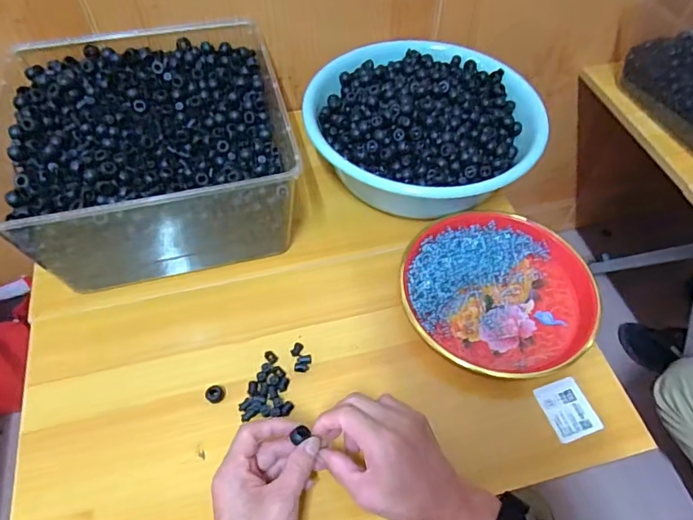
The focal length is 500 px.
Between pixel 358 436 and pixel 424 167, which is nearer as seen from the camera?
pixel 358 436

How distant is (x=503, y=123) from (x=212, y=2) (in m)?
0.373

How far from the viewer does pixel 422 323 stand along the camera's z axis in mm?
531

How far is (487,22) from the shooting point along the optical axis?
27.74 inches

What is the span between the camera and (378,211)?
634 millimetres

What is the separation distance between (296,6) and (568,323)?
49.7cm

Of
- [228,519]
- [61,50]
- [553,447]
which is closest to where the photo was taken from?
[228,519]

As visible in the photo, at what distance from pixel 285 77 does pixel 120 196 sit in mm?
292

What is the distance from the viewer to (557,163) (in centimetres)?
95.9

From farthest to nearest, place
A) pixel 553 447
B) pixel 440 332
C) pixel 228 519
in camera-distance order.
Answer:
pixel 440 332 > pixel 553 447 > pixel 228 519

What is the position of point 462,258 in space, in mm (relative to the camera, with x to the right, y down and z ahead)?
(132, 0, 559)

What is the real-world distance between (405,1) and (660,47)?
36.5 cm

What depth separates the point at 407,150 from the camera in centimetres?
57.7

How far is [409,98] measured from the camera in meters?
0.595

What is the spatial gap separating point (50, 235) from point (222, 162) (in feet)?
0.652

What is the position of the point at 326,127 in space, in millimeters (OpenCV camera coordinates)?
(-23, -162, 621)

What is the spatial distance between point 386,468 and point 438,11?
580mm

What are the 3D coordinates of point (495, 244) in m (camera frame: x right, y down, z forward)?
(0.173, -0.017, 0.572)

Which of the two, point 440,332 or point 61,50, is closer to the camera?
point 440,332

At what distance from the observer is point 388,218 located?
2.060 ft

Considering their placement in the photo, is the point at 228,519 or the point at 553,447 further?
the point at 553,447

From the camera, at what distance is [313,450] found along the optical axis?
1.360 feet

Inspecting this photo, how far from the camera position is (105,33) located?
23.27 inches
